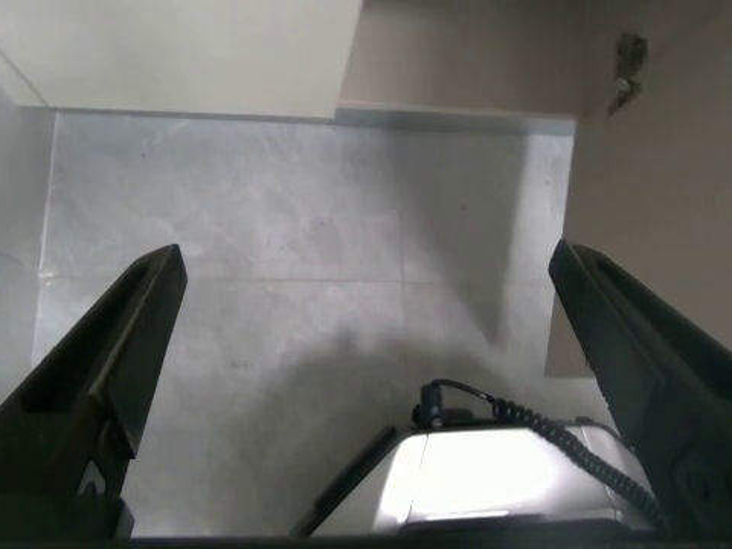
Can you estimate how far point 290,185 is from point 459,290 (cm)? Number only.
32.5
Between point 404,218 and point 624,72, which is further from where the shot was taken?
point 404,218
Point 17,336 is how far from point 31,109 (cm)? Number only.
32.0
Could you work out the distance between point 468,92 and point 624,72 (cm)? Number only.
20.2
